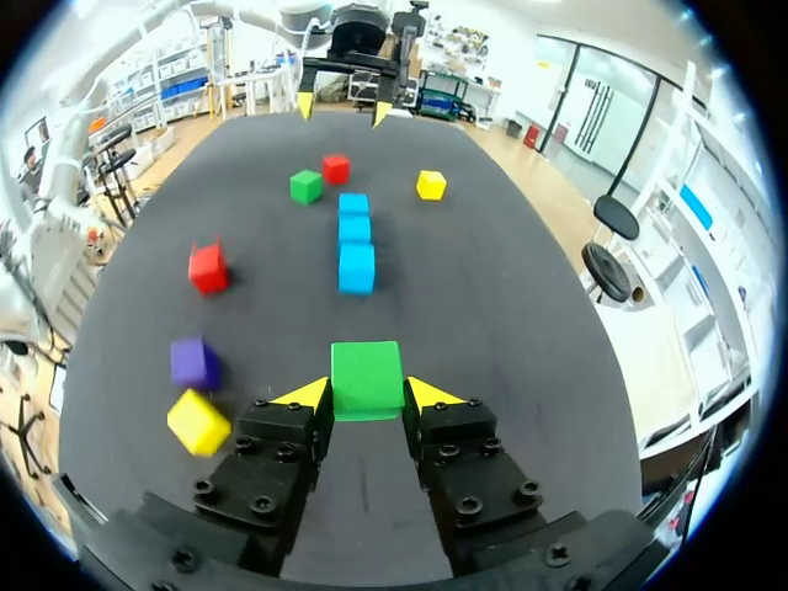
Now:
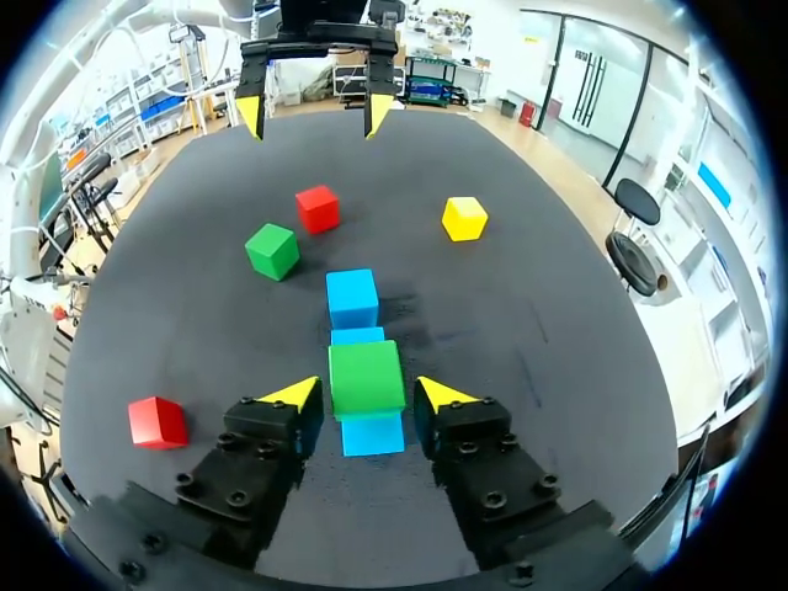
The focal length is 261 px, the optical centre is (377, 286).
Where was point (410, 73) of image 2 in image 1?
[423, 85]
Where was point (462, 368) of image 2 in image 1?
[416, 257]
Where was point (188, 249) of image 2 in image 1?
[239, 184]
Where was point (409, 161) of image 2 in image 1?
[401, 152]
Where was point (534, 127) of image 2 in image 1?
[538, 149]
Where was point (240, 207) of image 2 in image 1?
[279, 164]
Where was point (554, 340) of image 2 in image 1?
[488, 259]
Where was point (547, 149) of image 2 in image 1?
[547, 171]
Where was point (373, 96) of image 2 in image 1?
[379, 103]
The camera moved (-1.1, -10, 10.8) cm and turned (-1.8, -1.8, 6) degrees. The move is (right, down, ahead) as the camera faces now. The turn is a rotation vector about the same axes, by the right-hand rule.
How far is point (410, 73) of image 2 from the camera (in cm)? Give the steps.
Match in image 1: (423, 85)
Lens distortion: too large to triangulate
Depth by eye ≈ 271.8 cm
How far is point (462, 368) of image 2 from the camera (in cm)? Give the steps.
Match in image 1: (416, 257)
Lens distortion: small
Without the rotation = (416, 257) rotated by (1.8, 1.8, -6) degrees = (421, 244)
Shift in y = 244 - 368 = -124 px
Pixels from centre = 244 - 286 = -42 px
Depth = (focal length × move down - pixels from centre × move ahead) / shift = (261 × (-10) - (-42) × 10.8) / (-124) = (-2610 - (-453.6)) / (-124) = -2156.4 / (-124) = 17.4 cm
